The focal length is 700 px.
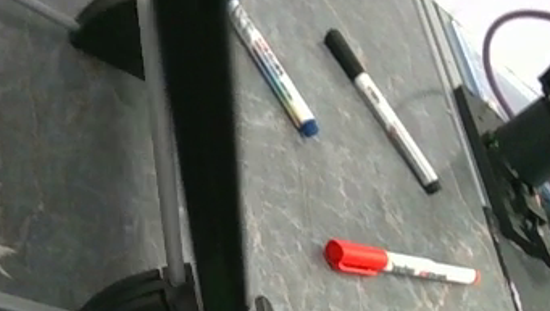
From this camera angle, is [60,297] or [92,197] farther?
[92,197]

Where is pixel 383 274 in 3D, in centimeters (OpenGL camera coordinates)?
(5.7, -6.4, -37.2)

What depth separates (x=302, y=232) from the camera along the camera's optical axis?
1.129 ft

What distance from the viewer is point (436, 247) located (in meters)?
0.440

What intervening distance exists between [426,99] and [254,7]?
0.672 feet

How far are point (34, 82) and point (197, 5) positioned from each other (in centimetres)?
22.7

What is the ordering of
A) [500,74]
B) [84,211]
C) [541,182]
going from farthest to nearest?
1. [500,74]
2. [541,182]
3. [84,211]

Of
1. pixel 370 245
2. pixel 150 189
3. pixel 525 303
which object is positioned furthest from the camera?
pixel 525 303

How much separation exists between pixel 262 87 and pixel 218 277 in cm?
32.0

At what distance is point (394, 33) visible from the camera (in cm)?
67.4

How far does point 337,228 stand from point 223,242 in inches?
11.14

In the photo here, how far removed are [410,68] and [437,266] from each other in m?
0.274

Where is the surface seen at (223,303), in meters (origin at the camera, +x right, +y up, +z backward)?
(-0.008, -0.022, -0.101)

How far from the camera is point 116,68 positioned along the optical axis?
324mm

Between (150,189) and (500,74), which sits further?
(500,74)

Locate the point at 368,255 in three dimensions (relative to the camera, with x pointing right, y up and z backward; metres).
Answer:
(0.047, -0.051, -0.353)

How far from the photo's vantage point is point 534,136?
23.17 inches

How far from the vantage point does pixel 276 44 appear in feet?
1.532

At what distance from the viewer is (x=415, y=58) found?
0.668m

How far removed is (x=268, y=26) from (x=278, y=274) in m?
0.218

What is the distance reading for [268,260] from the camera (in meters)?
0.308

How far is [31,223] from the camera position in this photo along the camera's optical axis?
23.0 cm
